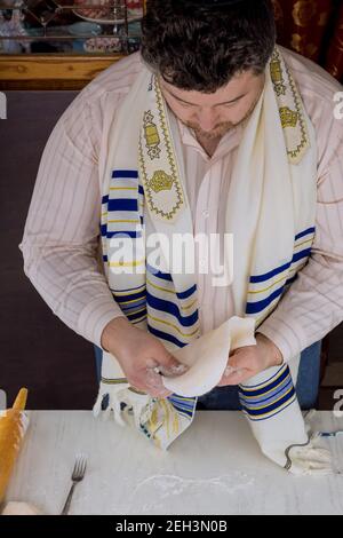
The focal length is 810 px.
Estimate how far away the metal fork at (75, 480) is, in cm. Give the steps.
Edge pixels: (83, 456), (66, 514)
Physical size ≈ 9.3 cm
Apparent size = √((83 − 66)² + (514 − 456)²) = 60 px
Depth = focal length × physical size / apparent size = 810 × 9.3 / 60 = 125.6 cm
